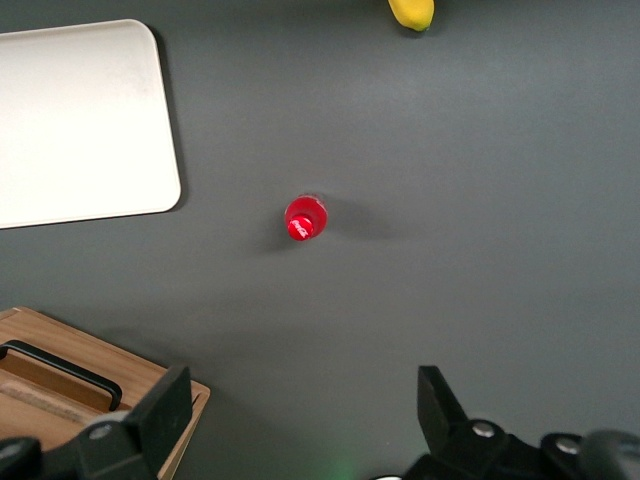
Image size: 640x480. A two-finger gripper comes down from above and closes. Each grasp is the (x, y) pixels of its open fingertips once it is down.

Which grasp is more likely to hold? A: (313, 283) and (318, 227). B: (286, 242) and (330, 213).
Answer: B

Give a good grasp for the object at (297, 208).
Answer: [[301, 194], [313, 248]]

